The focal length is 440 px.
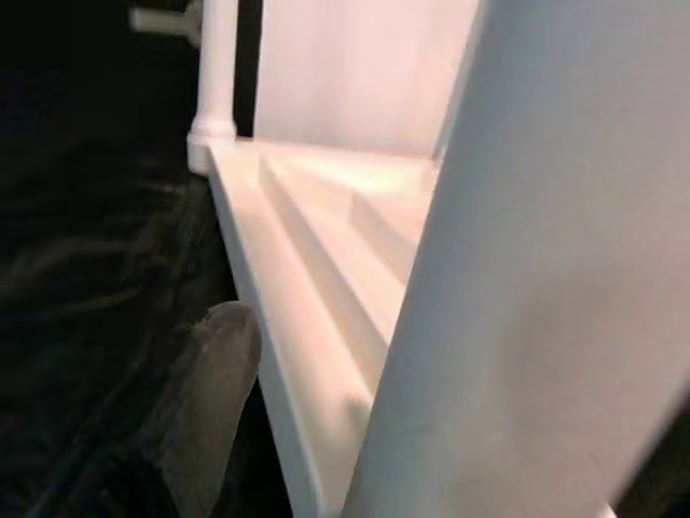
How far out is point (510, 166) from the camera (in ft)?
0.23

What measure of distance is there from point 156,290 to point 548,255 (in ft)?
0.80

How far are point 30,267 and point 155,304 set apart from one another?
0.08 metres

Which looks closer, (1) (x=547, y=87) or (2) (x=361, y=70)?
(1) (x=547, y=87)

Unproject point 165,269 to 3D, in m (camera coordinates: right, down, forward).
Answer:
(-0.120, 0.008, 0.283)

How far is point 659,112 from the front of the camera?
60 mm

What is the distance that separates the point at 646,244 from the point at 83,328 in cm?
24.5

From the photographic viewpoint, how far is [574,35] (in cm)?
6.1

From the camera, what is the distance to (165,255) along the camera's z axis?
297 millimetres

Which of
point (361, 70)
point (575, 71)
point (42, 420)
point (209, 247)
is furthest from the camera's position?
point (361, 70)

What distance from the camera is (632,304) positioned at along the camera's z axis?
6.9 cm

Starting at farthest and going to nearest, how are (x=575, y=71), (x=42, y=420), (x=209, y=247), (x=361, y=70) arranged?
(x=361, y=70) → (x=209, y=247) → (x=42, y=420) → (x=575, y=71)

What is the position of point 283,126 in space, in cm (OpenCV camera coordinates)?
(-8.2, -15.5, 52.6)

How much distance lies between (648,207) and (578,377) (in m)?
0.03

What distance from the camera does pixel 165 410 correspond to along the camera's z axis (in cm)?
6.3

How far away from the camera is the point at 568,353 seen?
2.91 inches

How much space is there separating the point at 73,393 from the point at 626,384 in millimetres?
211

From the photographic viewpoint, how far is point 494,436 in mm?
79

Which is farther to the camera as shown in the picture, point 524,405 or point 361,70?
point 361,70

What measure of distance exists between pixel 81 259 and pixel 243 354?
23.5 cm

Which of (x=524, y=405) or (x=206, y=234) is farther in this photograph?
(x=206, y=234)

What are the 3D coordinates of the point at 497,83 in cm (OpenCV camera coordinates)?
(2.3, -2.7, 7.0)

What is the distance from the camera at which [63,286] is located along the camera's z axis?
247mm
